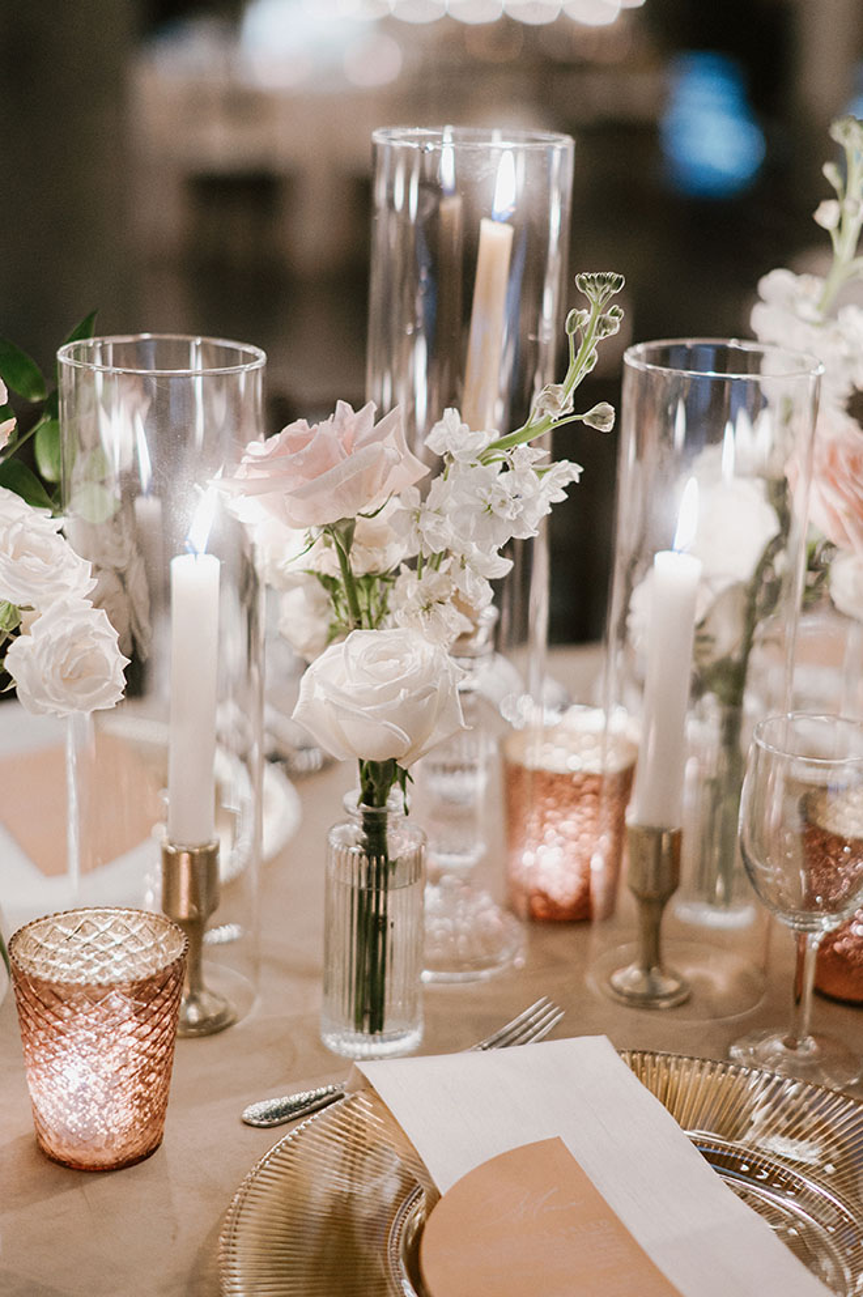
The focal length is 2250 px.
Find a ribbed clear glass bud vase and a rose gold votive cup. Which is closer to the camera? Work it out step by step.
Ribbed clear glass bud vase: pixel (373, 934), depth ≈ 92.7 cm
Rose gold votive cup: pixel (98, 1030), depth ≈ 83.1 cm
Comparison: 83.1 < 92.7
Closer: rose gold votive cup
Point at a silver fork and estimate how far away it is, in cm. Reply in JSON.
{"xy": [328, 1094], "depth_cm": 89.2}
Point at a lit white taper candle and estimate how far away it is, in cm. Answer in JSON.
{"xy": [668, 677], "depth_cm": 98.5}
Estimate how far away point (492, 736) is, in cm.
106.4
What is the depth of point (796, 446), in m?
0.980
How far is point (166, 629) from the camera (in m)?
0.936
